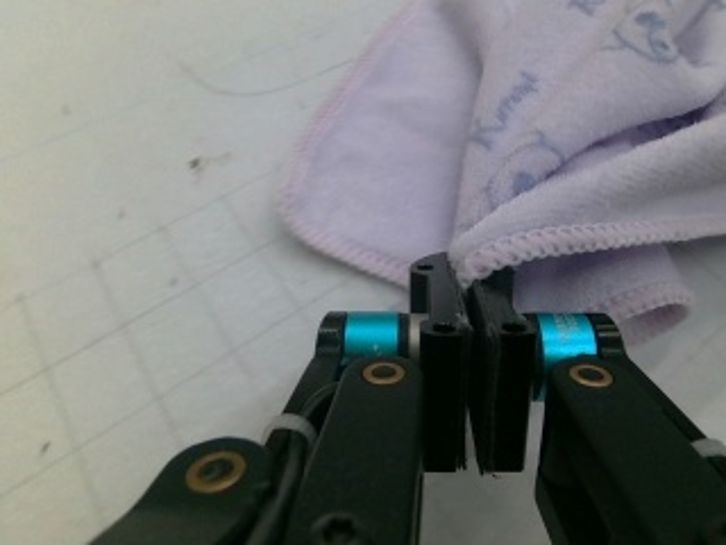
Do you think point (257, 371) or point (634, 264) is closer to the camera?
Point (634, 264)

Say whether point (693, 414) sits closer to the lens than point (708, 244) does.
Yes

Camera distance of point (609, 128)? Answer in metres.
0.114 m

Along the viewing direction, how far away is point (273, 189)? Answer in metres.
0.157 m

